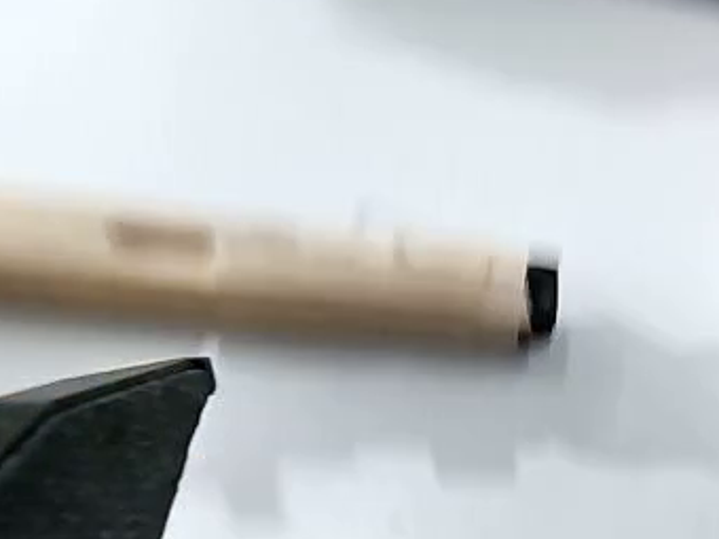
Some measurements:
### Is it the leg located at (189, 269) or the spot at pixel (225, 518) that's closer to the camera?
spot at pixel (225, 518)

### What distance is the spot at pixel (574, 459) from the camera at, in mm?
171

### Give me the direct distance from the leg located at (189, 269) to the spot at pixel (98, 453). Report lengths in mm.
140

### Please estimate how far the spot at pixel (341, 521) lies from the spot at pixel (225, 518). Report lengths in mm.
28

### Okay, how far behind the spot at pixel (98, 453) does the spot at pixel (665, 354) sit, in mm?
128

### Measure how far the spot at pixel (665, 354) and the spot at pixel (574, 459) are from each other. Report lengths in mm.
61

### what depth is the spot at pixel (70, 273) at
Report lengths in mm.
213

